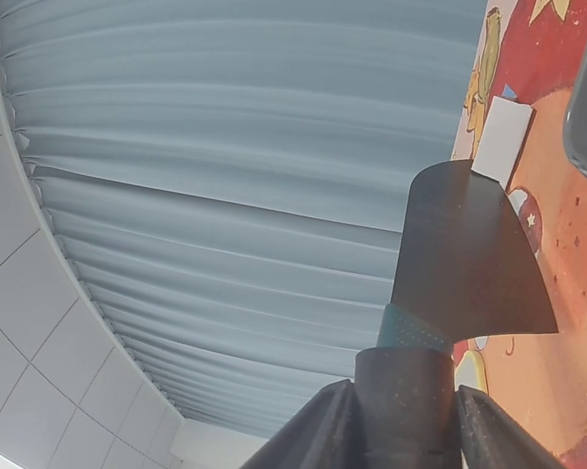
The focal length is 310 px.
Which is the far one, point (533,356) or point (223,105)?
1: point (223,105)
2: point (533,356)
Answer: 1
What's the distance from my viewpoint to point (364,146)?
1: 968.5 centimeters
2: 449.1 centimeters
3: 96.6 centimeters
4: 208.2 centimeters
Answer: 3
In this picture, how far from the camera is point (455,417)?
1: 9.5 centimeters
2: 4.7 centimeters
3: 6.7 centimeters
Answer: 3
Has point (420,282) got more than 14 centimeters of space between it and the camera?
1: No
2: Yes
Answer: 1
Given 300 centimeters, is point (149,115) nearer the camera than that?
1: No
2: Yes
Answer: 2
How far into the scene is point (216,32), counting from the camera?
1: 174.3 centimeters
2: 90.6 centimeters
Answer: 2
